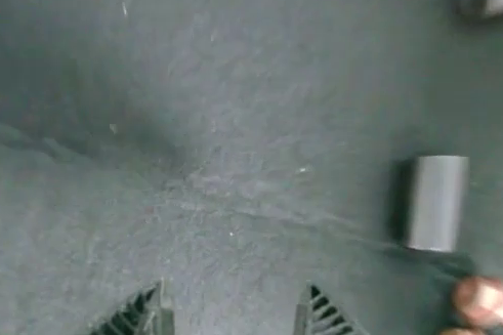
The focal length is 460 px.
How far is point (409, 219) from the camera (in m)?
0.17
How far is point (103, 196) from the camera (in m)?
0.17
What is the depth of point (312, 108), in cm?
16.7
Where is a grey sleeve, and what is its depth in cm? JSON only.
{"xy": [435, 203], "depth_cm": 16.0}
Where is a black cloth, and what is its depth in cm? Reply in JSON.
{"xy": [35, 147], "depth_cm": 16.4}
